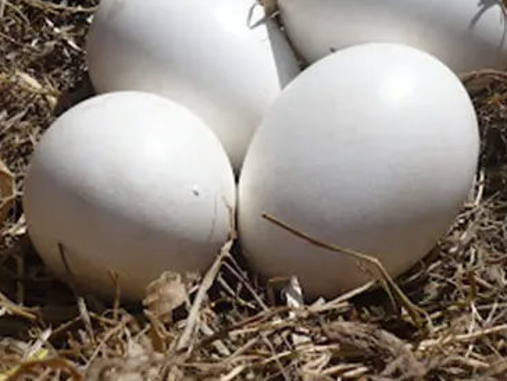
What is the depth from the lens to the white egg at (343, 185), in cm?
32.3
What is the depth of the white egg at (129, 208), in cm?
32.3
